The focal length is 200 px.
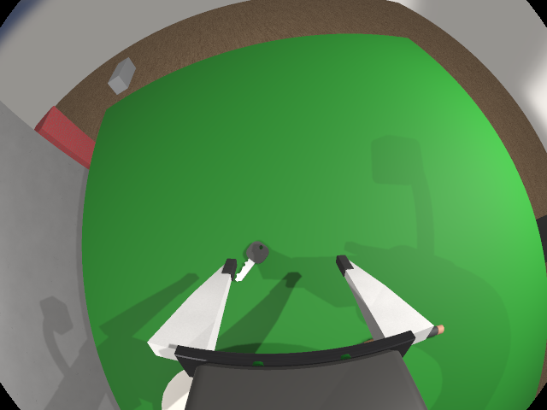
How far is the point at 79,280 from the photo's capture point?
1.098 feet

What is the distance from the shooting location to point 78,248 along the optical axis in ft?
1.19

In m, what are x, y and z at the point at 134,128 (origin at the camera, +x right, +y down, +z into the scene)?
(-0.241, -0.133, 0.277)

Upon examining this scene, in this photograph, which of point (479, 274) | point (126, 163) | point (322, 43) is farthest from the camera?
point (322, 43)

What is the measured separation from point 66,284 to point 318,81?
27.51 inches

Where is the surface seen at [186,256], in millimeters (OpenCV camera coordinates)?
(-92, 55, 197)

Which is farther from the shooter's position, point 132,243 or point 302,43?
point 302,43

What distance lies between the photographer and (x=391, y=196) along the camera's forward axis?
19.8cm

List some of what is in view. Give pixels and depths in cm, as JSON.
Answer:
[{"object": "key", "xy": [253, 258], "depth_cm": 18.8}]

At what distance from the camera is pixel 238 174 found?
0.22 meters

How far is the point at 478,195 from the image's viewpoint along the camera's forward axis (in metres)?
0.18

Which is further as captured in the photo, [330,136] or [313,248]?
[330,136]

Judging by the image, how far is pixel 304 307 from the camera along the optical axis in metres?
0.17

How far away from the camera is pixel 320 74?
273 mm

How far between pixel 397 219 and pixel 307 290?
0.12 meters

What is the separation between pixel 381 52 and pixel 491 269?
0.44 meters

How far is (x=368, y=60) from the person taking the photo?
0.28m

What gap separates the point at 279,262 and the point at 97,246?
0.26m
